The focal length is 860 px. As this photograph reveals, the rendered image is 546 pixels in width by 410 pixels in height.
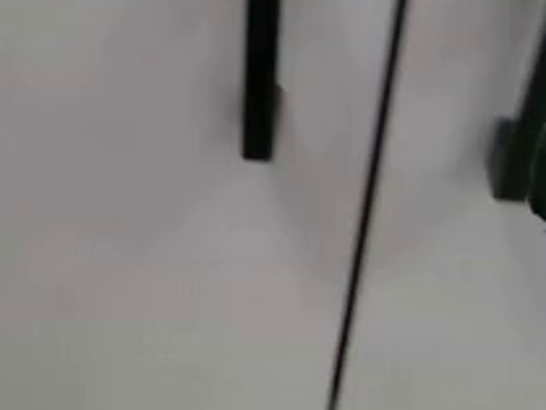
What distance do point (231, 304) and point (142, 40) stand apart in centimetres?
11.7

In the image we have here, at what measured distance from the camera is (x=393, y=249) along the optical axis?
0.991 feet

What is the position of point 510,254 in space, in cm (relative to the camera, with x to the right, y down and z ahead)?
(7.6, 1.6, 29.5)

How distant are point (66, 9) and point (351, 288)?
0.472ft

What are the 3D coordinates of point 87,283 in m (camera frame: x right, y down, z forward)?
(-0.077, 0.032, 0.343)

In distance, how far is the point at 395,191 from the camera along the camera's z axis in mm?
286

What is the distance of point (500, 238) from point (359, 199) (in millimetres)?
47

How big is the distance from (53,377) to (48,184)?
11.8 cm

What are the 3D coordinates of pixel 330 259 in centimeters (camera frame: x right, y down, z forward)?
(1.9, 1.9, 31.0)

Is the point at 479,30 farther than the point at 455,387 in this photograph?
No

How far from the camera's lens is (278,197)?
295 millimetres

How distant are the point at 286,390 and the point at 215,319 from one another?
0.153ft

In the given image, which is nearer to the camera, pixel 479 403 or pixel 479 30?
pixel 479 30

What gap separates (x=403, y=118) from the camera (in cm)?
26.6

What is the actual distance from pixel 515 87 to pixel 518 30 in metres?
0.02

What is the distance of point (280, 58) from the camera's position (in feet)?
0.85

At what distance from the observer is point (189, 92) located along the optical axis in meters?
0.28

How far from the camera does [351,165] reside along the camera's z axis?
0.924 ft

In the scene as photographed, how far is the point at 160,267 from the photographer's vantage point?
329 mm

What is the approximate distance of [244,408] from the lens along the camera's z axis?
376 mm
